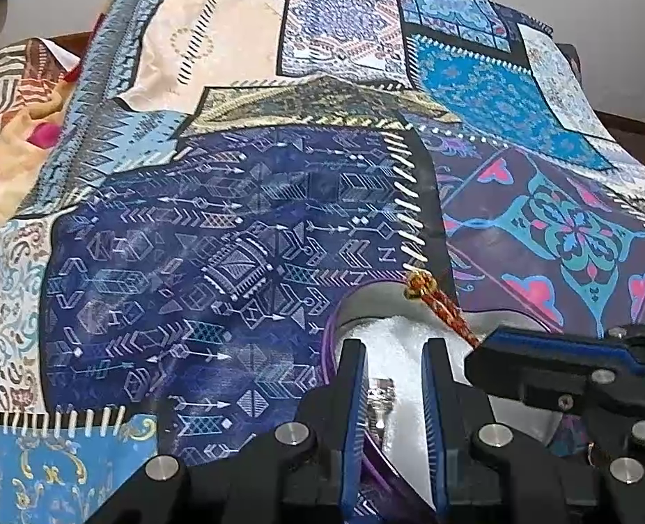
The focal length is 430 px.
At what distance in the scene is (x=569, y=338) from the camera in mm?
126

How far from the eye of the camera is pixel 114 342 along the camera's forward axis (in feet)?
0.562

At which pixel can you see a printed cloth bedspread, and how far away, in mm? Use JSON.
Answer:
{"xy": [229, 241], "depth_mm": 203}

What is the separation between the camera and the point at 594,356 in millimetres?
109

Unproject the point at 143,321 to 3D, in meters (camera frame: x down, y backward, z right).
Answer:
(0.026, -0.175, -0.079)

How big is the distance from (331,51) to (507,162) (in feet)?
1.042

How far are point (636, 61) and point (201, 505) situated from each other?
2151 mm

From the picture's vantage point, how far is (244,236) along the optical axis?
0.676ft

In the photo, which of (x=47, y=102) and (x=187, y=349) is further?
(x=47, y=102)

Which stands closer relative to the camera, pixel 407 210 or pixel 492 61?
pixel 407 210

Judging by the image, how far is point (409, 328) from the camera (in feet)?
0.555

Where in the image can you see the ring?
(379, 399)

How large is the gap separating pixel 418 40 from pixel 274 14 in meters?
0.207

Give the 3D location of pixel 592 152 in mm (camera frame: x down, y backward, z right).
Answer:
(-149, -477, 358)

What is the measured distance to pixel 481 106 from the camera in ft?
1.601

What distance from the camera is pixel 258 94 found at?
39.2 cm

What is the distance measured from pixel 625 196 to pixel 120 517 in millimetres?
415

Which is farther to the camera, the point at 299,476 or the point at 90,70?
the point at 90,70

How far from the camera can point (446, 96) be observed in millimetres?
485
